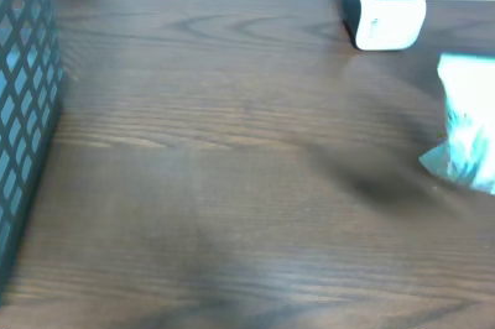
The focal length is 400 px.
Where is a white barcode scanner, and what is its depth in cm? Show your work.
Position in the image: (381, 11)
Edge pixels: (344, 19), (423, 19)
Apparent span = 423 − 344 = 79 px
Real span ≈ 10.5 cm
Depth = focal length × real span ÷ apparent span = 400 × 10.5 ÷ 79 = 53.2 cm
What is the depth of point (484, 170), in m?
0.211
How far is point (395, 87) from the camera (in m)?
0.520
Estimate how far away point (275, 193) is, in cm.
41.6
